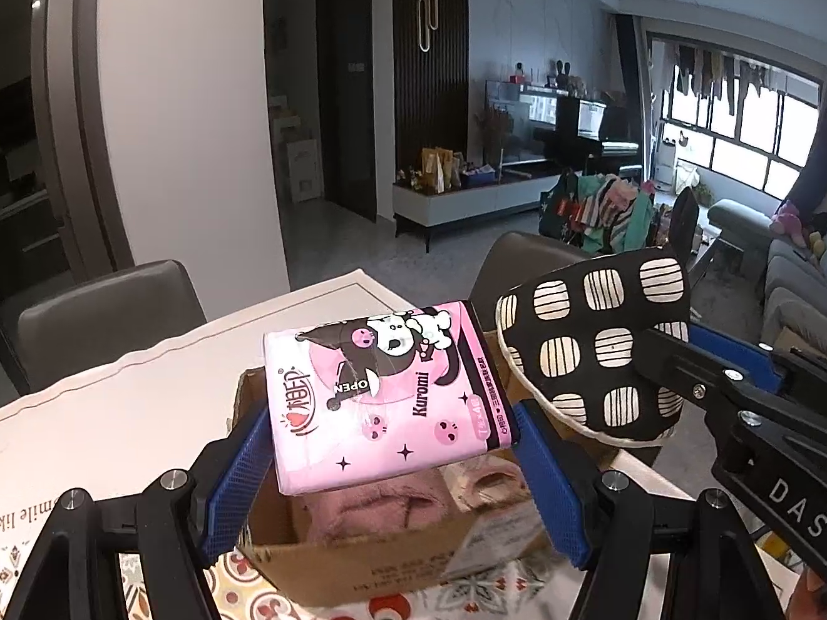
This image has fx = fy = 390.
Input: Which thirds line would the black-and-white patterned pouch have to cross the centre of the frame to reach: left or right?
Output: left
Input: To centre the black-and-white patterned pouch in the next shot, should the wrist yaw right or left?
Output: right
